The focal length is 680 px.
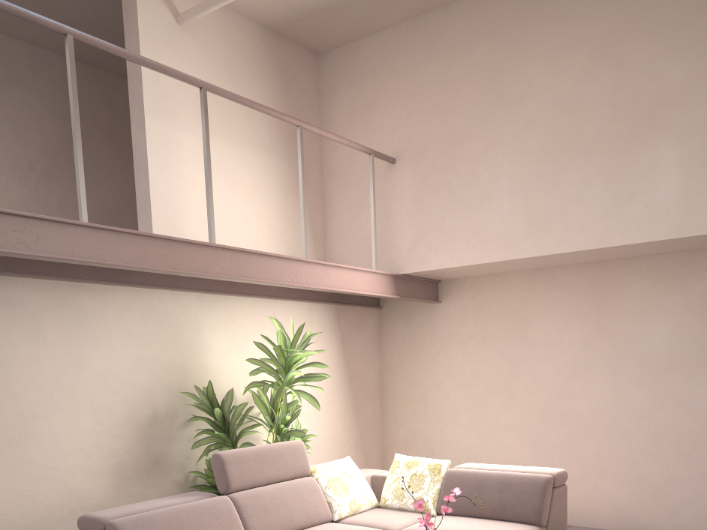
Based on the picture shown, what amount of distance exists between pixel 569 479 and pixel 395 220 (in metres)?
2.71

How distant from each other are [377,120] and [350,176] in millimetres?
520

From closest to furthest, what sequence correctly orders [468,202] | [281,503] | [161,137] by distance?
[281,503] → [161,137] → [468,202]

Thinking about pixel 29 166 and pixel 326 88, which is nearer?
pixel 29 166

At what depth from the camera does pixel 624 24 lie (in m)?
5.19

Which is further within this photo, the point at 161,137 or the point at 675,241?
the point at 161,137

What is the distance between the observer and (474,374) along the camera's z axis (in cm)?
630

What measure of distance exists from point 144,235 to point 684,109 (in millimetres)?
3554

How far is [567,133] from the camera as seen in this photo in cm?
533

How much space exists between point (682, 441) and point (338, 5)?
14.3ft

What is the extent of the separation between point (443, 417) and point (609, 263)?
6.66 feet

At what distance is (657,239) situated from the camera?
4826 mm

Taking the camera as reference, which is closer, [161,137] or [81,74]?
[161,137]

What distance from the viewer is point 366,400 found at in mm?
6714

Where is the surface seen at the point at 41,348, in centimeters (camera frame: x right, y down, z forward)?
(-190, 51, 421)

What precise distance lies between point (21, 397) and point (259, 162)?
112 inches

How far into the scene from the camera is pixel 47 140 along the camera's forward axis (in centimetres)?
653

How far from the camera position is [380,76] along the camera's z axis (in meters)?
6.44

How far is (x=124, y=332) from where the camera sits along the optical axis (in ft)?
15.4

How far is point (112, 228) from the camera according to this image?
3902 mm

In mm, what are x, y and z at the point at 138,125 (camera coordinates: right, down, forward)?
(-1511, -936, 5287)

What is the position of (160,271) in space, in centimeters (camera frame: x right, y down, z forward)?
(-112, 5, 415)

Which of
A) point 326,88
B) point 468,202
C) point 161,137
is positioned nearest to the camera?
point 161,137
